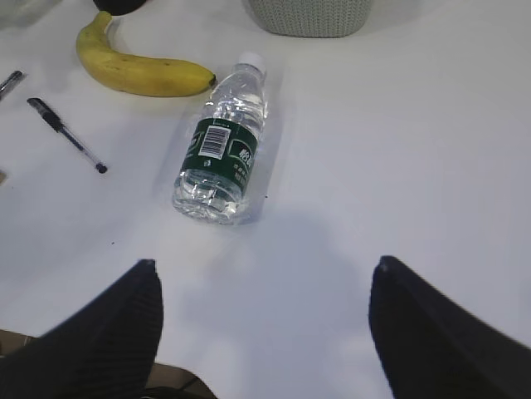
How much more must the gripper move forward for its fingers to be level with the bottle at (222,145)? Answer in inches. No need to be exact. 9 in
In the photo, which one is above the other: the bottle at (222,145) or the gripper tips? the bottle at (222,145)
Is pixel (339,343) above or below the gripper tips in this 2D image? below
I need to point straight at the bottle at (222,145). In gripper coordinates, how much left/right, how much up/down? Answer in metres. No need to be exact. 0.03 m left, 0.04 m down
